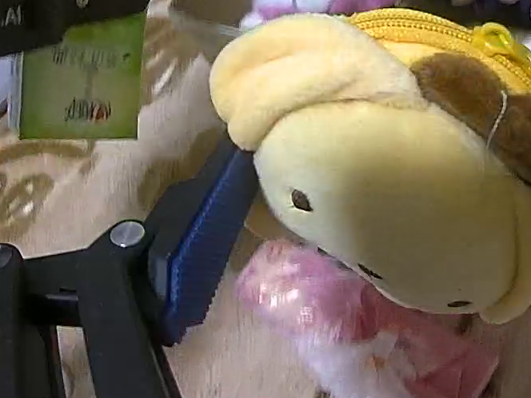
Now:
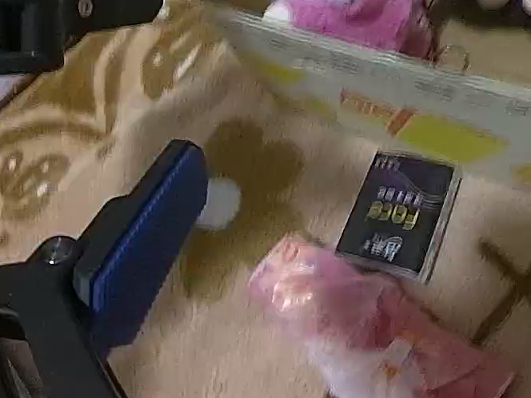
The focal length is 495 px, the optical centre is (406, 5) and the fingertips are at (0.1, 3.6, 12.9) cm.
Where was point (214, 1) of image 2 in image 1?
[189, 15]
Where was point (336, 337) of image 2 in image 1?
[323, 332]
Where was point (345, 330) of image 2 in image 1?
[332, 325]
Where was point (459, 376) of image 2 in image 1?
[446, 364]
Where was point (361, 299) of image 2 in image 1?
[345, 293]
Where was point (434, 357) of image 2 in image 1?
[420, 346]
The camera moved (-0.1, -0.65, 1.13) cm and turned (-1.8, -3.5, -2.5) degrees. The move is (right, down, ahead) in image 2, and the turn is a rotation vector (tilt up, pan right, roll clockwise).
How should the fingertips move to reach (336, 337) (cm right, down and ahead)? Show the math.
In image 1: (323, 332)
Lens distortion: too large to triangulate
Estimated depth ≈ 17.6 cm
Right of the camera ≈ -3.0 cm
Down from the camera ≈ 14.3 cm
Offset = (right, down, depth) - fingertips = (-3.0, 14.3, 17.6) - (0.1, 3.6, 12.9) = (-3.1, 10.7, 4.7) cm
Would the fingertips close on that exact spot? no
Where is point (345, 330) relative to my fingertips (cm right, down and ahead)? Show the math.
In image 1: (332, 325)
Lens distortion: too large to triangulate
Estimated depth ≈ 17.7 cm
Right of the camera ≈ -2.6 cm
Down from the camera ≈ 13.9 cm
Offset = (right, down, depth) - fingertips = (-2.6, 13.9, 17.7) - (0.1, 3.6, 12.9) = (-2.7, 10.3, 4.8) cm
Would the fingertips close on that exact spot? no
